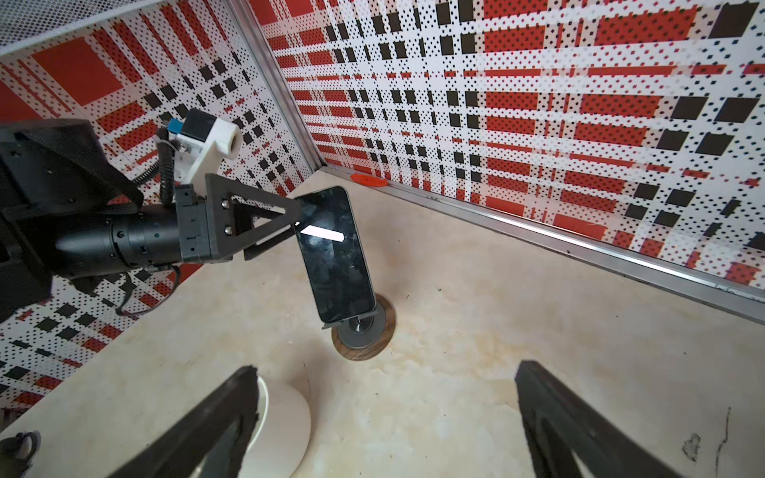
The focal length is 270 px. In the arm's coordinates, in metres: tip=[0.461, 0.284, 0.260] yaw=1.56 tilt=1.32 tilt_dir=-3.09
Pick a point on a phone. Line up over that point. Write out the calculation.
Phone: pixel (325, 230)
Spot straight below the gripper: below the picture
Error right in the picture ≈ -0.094 m
Error up in the picture ≈ 0.203 m
Picture right, in the arm's axes = (cos(yaw), sin(yaw)) = (cos(1.56), sin(1.56)) = (0.011, 1.000)
Picture up, in the arm's axes = (-sin(yaw), cos(yaw)) = (-1.000, 0.011)
Move = error right · picture right + error up · picture up = -0.094 · (0.011, 1.000) + 0.203 · (-1.000, 0.011) = (-0.204, -0.092) m
Target = tip + move = (0.461, 0.284) + (-0.204, -0.092) = (0.257, 0.192) m
Distance to move = √((-0.204)² + (-0.092)²) = 0.224 m
Lined up before moving (within 0.02 m)? 0.224 ≥ 0.02, so no
